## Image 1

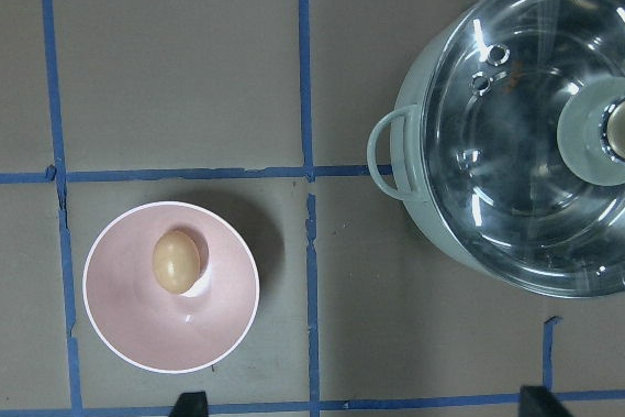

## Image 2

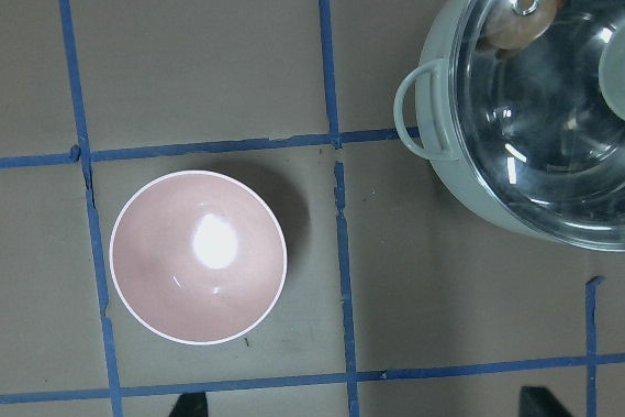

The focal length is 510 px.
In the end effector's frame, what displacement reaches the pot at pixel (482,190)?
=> The move is 10.2 cm to the right, 5.5 cm up and 21.1 cm forward.
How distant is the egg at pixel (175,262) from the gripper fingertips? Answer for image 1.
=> Around 33.2 cm, I'd say.
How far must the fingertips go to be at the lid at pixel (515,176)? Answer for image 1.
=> 35.1 cm away.
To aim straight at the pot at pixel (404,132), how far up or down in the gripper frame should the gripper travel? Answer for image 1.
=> About 9.7 cm up.
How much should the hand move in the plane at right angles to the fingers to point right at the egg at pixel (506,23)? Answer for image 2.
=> Move the gripper 13.1 cm to the right and 18.3 cm up.
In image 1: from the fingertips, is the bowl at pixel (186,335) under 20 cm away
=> No.
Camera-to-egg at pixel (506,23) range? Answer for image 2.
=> I'd estimate 39.7 cm.
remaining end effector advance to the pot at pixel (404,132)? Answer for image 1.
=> About 22.9 cm along the axis.
